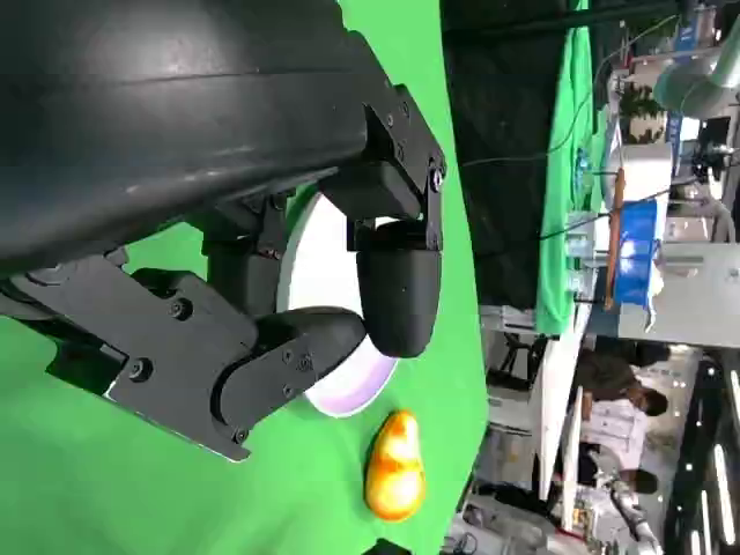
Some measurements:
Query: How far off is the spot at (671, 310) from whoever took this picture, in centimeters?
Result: 138.2 centimeters.
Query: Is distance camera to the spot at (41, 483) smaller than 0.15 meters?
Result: no
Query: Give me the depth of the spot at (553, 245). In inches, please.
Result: Around 37.9 inches.
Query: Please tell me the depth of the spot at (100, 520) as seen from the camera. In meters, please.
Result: It's roughly 0.210 meters from the lens.
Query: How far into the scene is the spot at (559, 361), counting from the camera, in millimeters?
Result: Approximately 1170 millimeters.
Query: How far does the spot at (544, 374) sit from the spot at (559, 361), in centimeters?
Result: Estimated: 12.5 centimeters.
